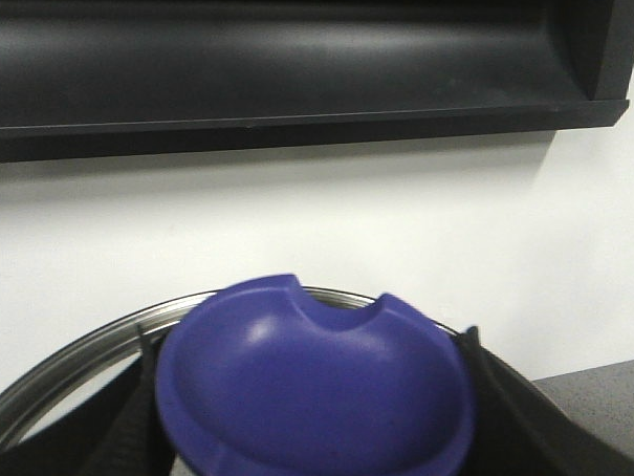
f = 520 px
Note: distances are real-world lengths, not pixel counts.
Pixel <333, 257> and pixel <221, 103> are 19 cm apart.
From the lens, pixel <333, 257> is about 48 cm away.
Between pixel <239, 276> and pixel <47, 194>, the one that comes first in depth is pixel <47, 194>.
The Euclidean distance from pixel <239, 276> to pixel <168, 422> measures 38 cm.
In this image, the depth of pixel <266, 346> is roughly 11 cm.
